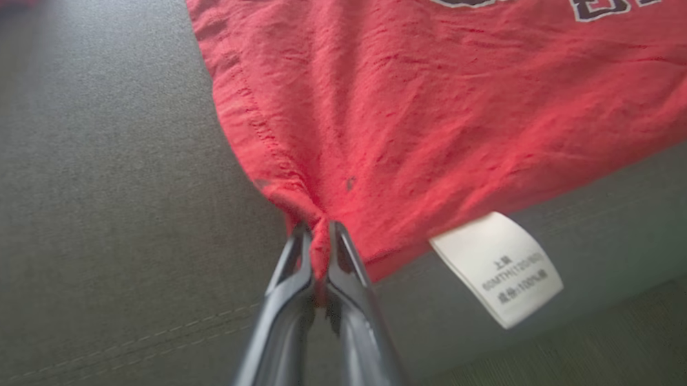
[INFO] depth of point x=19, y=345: 119 mm
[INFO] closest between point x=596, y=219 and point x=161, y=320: point x=161, y=320
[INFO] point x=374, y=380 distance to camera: 59 mm
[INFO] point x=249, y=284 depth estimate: 141 mm
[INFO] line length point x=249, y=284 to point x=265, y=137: 62 mm
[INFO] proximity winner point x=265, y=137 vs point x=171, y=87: point x=265, y=137
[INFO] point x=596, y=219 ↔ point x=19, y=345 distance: 263 mm
